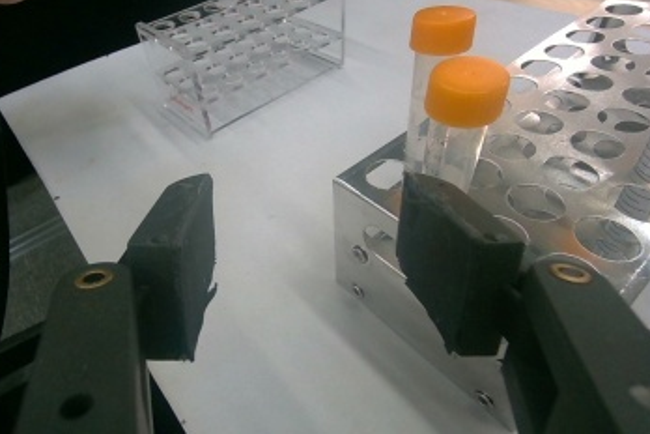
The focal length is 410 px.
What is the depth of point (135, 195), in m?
0.288
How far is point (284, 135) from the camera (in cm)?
31.6
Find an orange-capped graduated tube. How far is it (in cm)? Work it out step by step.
Position in the image: (469, 79)
Edges: (424, 103), (486, 129)
Size in pixels = √((486 − 424)² + (129 − 103)²) = 67 px
True size ≈ 1.8 cm
Distance = focal length × true size ÷ size in pixels = 410 × 1.8 ÷ 67 = 11.0 cm
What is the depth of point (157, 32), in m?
0.308
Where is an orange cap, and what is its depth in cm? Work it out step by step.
Position in the image: (445, 25)
Edges: (411, 30), (473, 30)
Size in pixels = 473 − 411 = 62 px
True size ≈ 2.0 cm
Distance = focal length × true size ÷ size in pixels = 410 × 2.0 ÷ 62 = 13.2 cm
